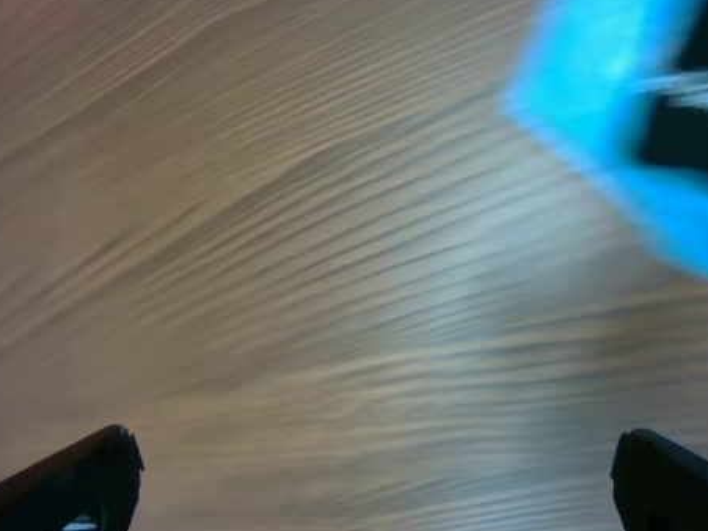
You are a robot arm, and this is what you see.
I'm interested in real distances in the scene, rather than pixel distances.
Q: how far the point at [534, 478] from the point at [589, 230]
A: ~12.7 centimeters
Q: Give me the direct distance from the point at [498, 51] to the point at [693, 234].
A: ~12.5 centimeters
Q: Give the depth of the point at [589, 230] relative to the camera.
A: ~23.6 centimeters
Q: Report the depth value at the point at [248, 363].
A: ~31.8 centimeters
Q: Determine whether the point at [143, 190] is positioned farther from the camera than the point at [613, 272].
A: Yes
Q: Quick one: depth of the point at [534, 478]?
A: ~25.3 centimeters
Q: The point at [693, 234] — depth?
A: ~21.7 centimeters
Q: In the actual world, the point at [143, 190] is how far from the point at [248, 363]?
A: ~13.6 centimeters
